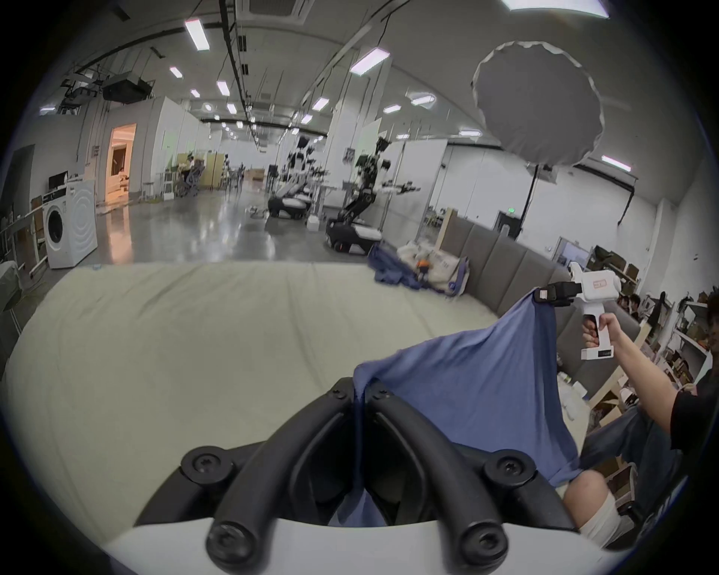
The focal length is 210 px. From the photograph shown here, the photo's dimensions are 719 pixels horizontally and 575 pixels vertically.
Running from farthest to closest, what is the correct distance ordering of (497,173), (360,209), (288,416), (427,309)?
(497,173) → (360,209) → (427,309) → (288,416)

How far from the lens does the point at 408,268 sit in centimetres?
97.4

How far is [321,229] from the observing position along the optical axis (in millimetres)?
3463

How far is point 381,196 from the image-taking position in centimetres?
357.3

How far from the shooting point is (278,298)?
61.4 centimetres

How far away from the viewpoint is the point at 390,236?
135.11 inches

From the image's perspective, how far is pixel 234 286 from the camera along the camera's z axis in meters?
0.599

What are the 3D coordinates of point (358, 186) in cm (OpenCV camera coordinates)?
(-1.4, -137.9, 265.7)

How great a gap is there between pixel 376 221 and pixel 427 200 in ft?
4.294

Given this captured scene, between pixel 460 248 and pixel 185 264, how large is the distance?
1267 mm

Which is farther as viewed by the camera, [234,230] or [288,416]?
[234,230]

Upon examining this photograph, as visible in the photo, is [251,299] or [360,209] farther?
[360,209]

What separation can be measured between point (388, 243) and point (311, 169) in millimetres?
2008

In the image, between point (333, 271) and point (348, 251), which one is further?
point (348, 251)

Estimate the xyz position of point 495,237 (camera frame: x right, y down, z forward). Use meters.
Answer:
(0.643, -0.244, 0.860)

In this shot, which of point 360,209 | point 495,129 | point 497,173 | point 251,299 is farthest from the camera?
point 497,173

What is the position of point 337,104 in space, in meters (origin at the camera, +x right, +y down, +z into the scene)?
(-0.634, -5.218, 4.519)

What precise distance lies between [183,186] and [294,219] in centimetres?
392.2

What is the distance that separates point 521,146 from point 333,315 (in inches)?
55.44

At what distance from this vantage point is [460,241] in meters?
1.038

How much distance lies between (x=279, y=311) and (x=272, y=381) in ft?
0.771

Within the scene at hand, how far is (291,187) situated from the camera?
3549mm

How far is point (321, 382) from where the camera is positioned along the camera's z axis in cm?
39.6
